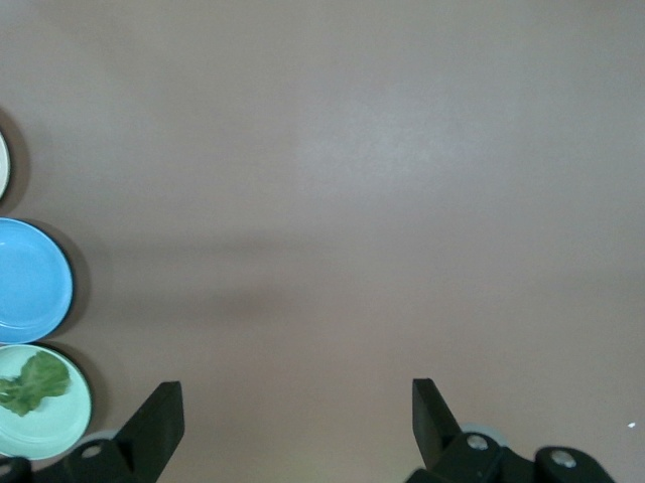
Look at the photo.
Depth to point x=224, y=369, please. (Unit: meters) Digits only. 0.641
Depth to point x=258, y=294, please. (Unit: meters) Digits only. 0.623
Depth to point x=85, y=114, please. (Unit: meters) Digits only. 0.579
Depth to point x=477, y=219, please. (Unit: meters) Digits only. 0.609
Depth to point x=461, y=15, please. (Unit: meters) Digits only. 0.565
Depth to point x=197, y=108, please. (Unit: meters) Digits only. 0.580
